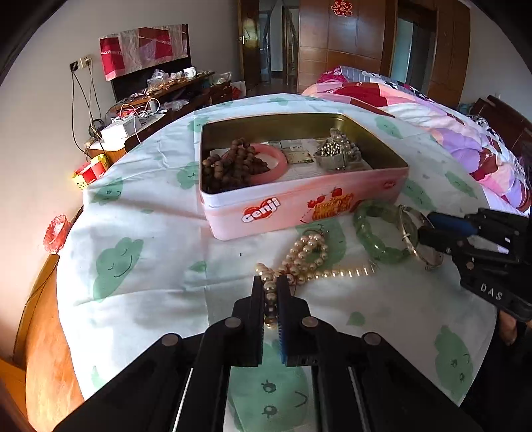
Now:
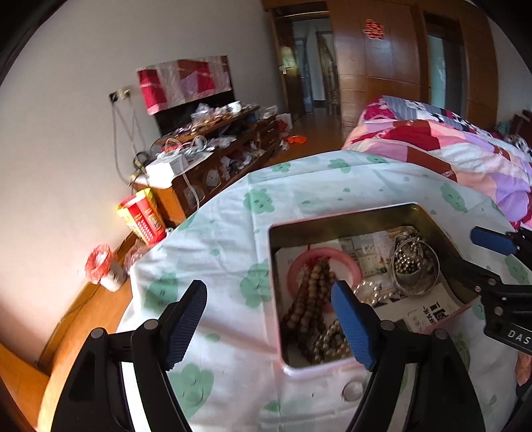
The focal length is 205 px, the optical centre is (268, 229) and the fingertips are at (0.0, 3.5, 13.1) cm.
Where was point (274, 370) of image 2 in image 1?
[201, 233]
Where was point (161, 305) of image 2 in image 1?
[106, 200]
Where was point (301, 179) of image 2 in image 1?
[240, 109]
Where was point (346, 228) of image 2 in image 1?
[276, 134]
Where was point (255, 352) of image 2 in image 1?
[184, 217]
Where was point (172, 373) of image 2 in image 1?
[106, 249]
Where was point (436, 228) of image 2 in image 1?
[359, 128]
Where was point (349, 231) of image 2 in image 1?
[279, 137]
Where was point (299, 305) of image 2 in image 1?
[225, 166]
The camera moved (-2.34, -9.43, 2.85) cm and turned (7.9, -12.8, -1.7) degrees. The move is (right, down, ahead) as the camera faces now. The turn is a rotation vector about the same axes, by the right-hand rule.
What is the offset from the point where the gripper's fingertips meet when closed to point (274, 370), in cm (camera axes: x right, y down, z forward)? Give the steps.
Same point in image 1: (201, 233)
Lens distortion: too large to triangulate
Depth ≈ 14.4 cm
Right of the camera ≈ 0.5 cm
Down from the camera ≈ 11.9 cm
From the fingertips = (right, down, depth) - fingertips = (0.5, 11.9, 14.4) - (0.0, 3.5, 13.1) = (0.5, 8.4, 1.3) cm
Would the fingertips close on that exact spot? no
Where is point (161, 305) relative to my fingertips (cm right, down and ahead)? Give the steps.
Same point in image 1: (106, 200)
Lens distortion: too large to triangulate
Depth ≈ 19.2 cm
Right of the camera ≈ -11.7 cm
Down from the camera ≈ 8.4 cm
From the fingertips = (right, down, depth) - fingertips = (-11.7, 8.4, 19.2) - (0.0, 3.5, 13.1) = (-11.7, 4.9, 6.1) cm
Would the fingertips close on that exact spot? no
